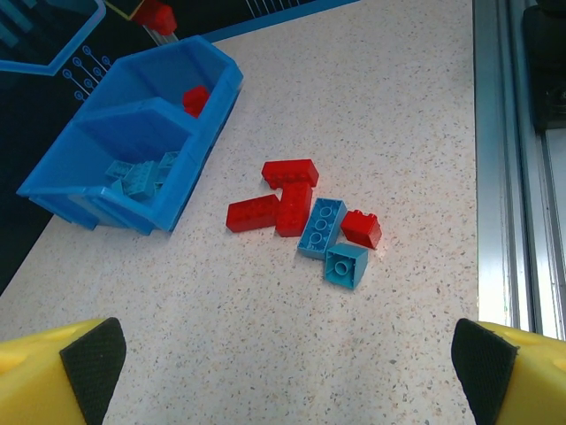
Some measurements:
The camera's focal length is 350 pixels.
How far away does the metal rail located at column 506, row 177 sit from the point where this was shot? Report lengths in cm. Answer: 33.8cm.
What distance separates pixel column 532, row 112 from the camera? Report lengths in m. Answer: 0.355m.
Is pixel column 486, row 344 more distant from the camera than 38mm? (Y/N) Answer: Y.
